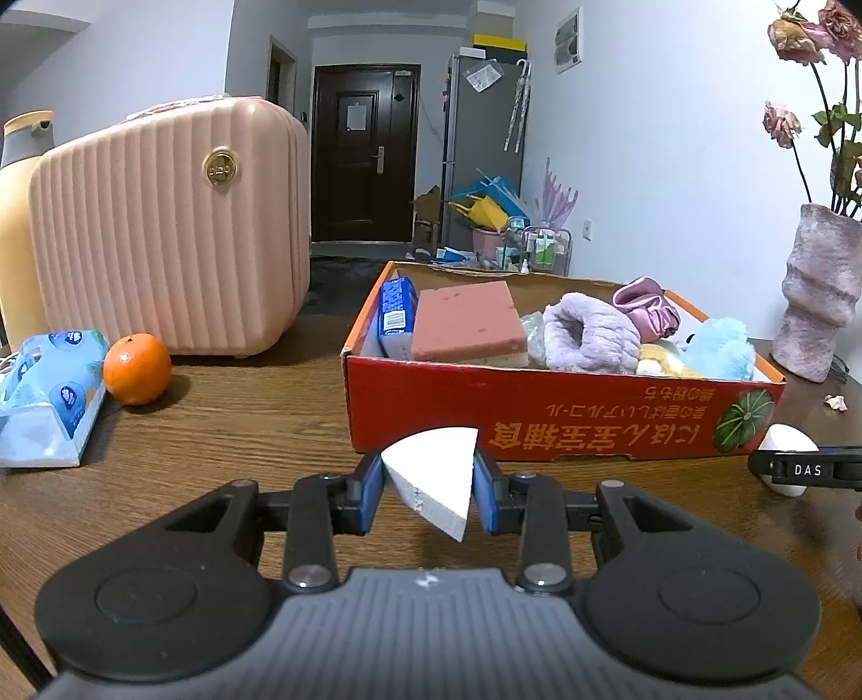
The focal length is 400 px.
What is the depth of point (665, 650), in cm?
3.7
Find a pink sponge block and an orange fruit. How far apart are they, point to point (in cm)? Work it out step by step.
Pink sponge block: pixel (471, 324), depth ≈ 25.5 cm
Orange fruit: pixel (136, 370), depth ≈ 25.2 cm
Gap in the image plane ≈ 25.6 cm
Depth gap = 25.5 - 25.2 = 0.3 cm
Distance = √(gap in the image plane² + depth gap²) = √(25.6² + 0.3²) = 25.6 cm
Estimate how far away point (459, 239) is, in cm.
278.4
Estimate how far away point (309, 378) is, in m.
0.328
